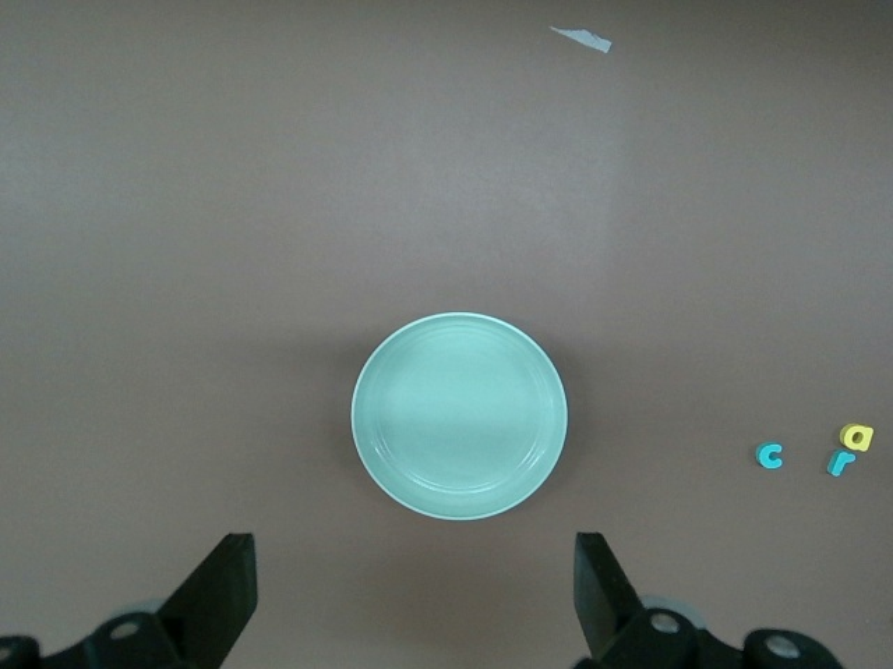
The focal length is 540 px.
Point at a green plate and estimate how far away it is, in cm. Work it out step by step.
Position in the image: (461, 407)
Endpoints: (384, 341), (533, 490)
Span in pixels = √((533 − 384)² + (490 − 341)²) = 211 px
Actual span ≈ 19.6 cm
Distance from the camera = focal length × actual span / span in pixels = 540 × 19.6 / 211 = 50.2 cm
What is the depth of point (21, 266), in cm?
50.7
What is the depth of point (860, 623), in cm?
54.2
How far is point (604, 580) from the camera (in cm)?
12.2
